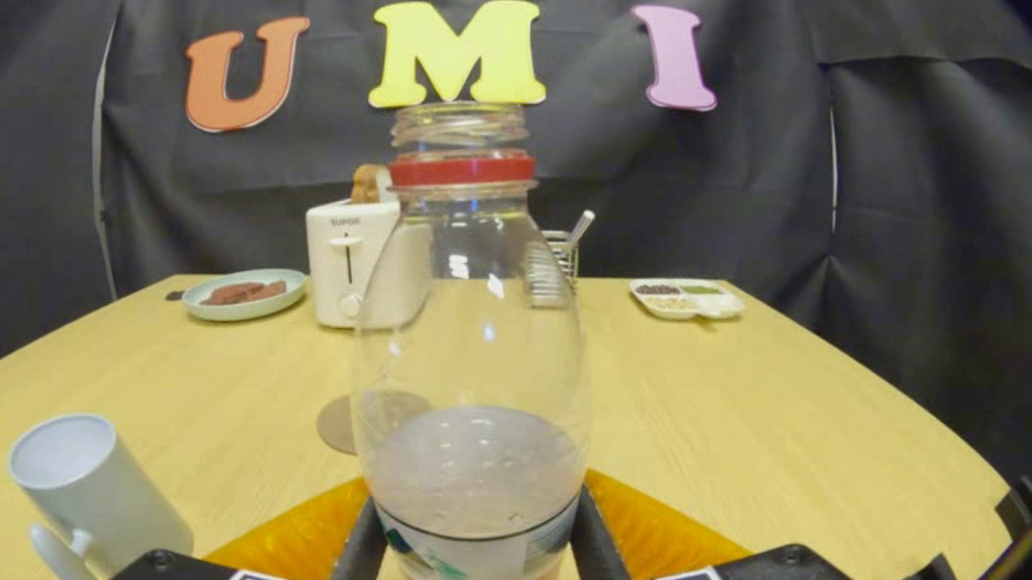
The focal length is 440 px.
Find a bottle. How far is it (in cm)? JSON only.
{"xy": [470, 374], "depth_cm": 9.2}
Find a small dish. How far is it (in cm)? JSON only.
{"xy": [680, 300], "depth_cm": 53.6}
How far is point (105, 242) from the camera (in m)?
0.877
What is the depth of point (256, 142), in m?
0.806
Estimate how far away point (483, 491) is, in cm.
9.5
